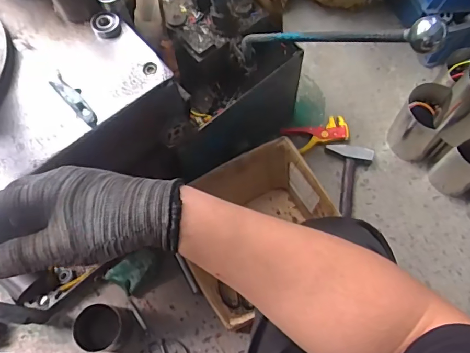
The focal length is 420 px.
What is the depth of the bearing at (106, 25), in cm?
61.2
